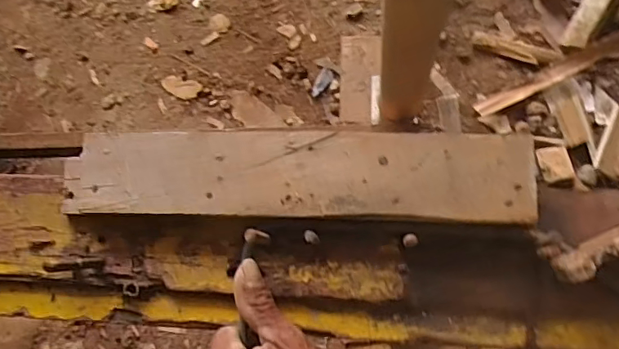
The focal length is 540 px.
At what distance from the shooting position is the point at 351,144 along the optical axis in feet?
1.22

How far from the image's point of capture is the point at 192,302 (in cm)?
39.6

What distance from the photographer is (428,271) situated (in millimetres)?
366

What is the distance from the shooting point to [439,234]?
1.184 ft

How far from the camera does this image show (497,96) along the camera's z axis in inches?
45.53

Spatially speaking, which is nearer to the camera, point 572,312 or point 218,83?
point 572,312

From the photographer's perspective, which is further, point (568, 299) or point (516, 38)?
point (516, 38)

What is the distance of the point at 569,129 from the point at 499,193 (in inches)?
34.33

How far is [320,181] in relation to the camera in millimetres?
371

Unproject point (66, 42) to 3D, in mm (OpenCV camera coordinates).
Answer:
(-602, -328, 1333)

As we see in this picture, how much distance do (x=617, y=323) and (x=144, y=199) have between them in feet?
1.09

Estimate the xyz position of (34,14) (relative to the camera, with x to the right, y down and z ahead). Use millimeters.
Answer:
(-685, -399, 1341)

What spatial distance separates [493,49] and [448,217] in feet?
3.06

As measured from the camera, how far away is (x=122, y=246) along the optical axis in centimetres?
40.2

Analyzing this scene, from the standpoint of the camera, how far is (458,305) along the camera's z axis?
36.6 centimetres

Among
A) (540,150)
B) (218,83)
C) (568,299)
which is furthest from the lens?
(218,83)

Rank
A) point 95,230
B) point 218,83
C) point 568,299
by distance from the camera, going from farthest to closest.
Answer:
point 218,83 → point 95,230 → point 568,299

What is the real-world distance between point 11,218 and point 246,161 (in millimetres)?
196

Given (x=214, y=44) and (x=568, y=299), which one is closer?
(x=568, y=299)

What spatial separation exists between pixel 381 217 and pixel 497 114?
0.88m

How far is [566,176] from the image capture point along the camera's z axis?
108.4cm

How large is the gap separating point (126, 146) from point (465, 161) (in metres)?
0.24

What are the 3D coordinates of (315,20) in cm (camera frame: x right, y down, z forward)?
(1.4, -36.2, 126.9)
